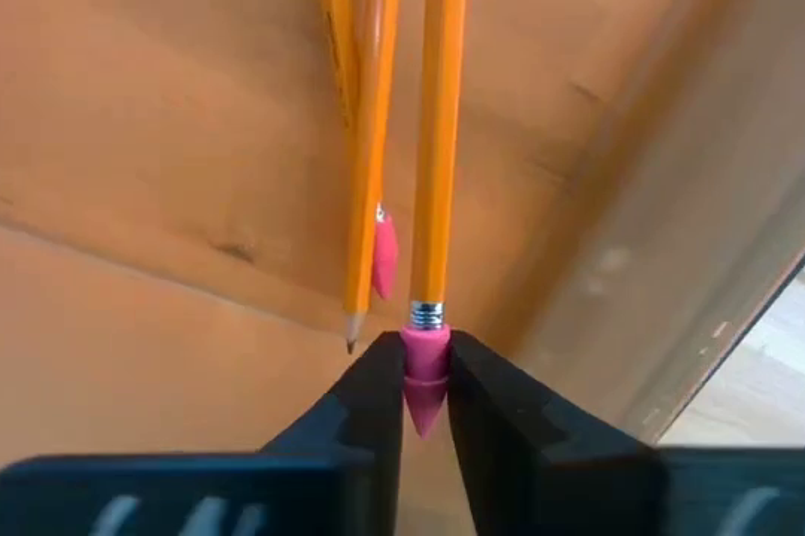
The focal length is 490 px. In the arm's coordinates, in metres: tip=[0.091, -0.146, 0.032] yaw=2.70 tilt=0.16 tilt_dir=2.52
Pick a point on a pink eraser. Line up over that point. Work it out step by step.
Pink eraser: pixel (385, 237)
Where the gripper would land: (431, 351)
Offset right in the picture ≈ -0.004 m
Offset up in the picture ≈ 0.013 m
Picture right, in the arm's axes = (cos(yaw), sin(yaw)) = (cos(2.70), sin(2.70)) = (-0.904, 0.427)
Picture up, in the arm's axes = (-sin(yaw), cos(yaw)) = (-0.427, -0.904)
Move = offset right × picture right + offset up × picture up = -0.004 × (-0.904, 0.427) + 0.013 × (-0.427, -0.904) = (-0.002, -0.013) m
Target = tip + move = (0.091, -0.146) + (-0.002, -0.013) = (0.089, -0.159) m
Distance to move = √((-0.002)² + (-0.013)²) = 0.013 m
Lined up before the move (within 0.02 m)? 0.013 < 0.02, so yes
